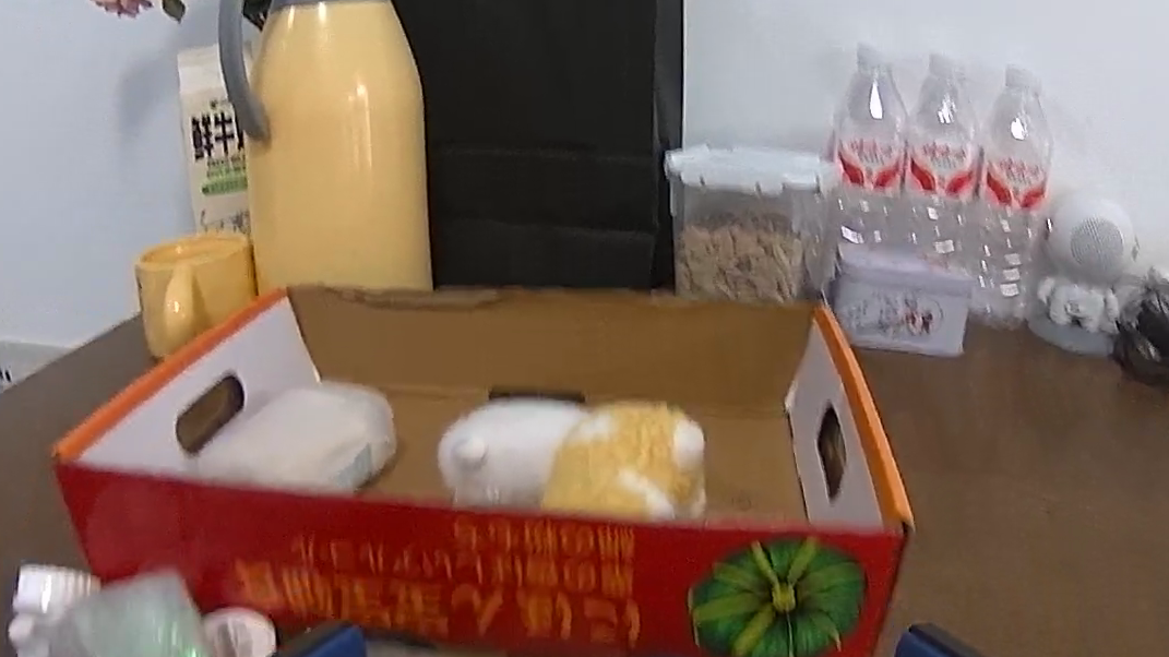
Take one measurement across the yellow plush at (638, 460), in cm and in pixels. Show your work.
Actual size ≈ 6.0 cm
Edges: (553, 460), (703, 460)
Apparent size = 703 - 553 = 150 px
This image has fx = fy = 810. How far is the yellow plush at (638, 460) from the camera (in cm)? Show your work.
Distance from the camera = focal length · actual size / apparent size = 810 · 6.0 / 150 = 32.4 cm
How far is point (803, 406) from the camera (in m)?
0.442
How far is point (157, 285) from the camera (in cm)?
51.3
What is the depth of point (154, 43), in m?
0.755
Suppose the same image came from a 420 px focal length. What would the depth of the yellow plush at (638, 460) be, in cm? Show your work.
Distance from the camera = focal length · actual size / apparent size = 420 · 6.0 / 150 = 16.8 cm
